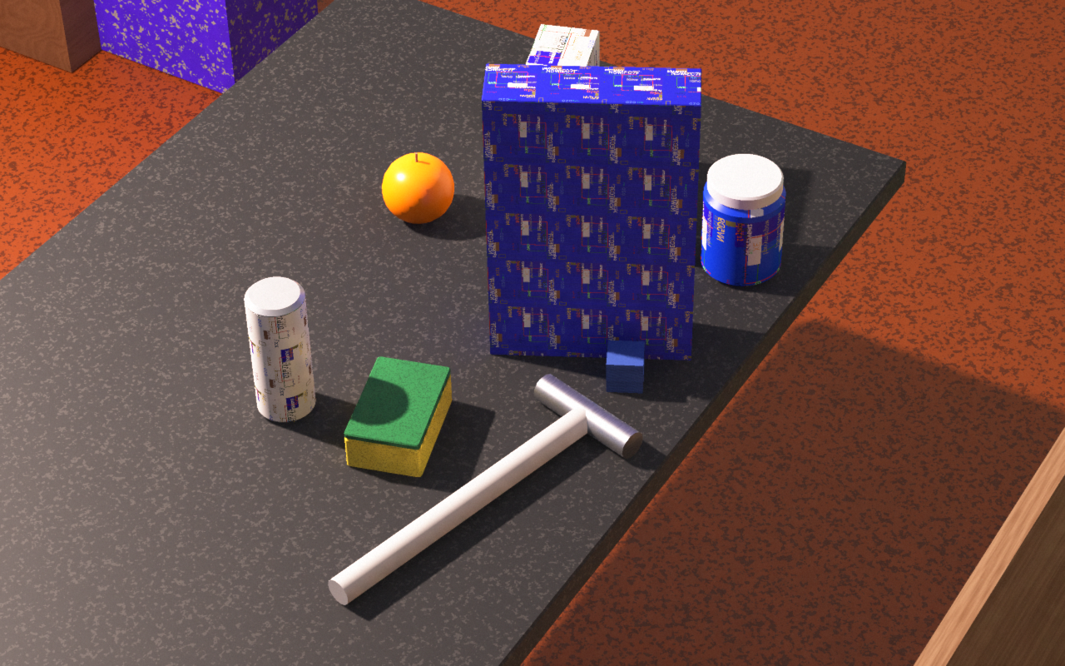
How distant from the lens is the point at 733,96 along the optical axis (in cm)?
368.2

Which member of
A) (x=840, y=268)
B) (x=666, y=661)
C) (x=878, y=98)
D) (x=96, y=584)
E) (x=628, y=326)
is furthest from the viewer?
(x=878, y=98)

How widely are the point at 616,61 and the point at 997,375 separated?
0.89 m

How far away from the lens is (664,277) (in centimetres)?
214.8

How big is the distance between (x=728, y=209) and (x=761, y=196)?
0.03 meters

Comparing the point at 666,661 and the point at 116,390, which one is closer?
the point at 116,390

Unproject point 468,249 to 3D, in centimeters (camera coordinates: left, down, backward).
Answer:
(6.3, -8.2, -234.0)

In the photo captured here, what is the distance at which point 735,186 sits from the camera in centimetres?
223.2

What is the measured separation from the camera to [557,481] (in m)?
2.09

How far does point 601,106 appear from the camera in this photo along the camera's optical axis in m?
2.03

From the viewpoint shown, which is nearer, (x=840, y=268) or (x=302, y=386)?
(x=302, y=386)

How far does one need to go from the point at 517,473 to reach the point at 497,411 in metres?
0.10

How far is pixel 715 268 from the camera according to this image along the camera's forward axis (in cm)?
228.3

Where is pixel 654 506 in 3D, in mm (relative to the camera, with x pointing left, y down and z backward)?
(-154, 219, -3016)

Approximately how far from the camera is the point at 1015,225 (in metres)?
3.43

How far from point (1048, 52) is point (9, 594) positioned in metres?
2.26

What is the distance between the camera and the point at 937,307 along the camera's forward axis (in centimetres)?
329.9
